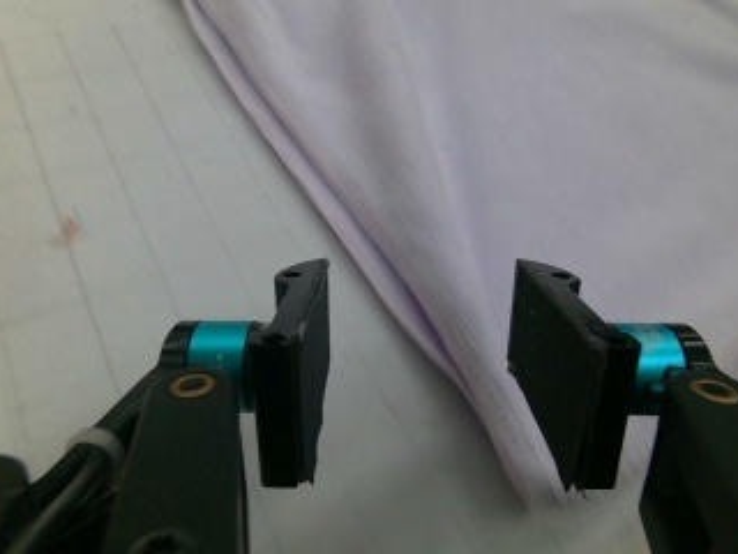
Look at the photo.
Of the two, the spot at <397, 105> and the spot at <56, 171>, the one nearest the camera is the spot at <56, 171>.
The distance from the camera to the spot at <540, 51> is ten inches.
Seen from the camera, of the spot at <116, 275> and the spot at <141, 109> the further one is the spot at <141, 109>.
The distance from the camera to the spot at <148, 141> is seven inches.
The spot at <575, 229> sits seven inches from the camera.
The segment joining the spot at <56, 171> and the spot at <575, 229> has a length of seven inches.
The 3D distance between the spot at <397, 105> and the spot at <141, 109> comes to four inches.
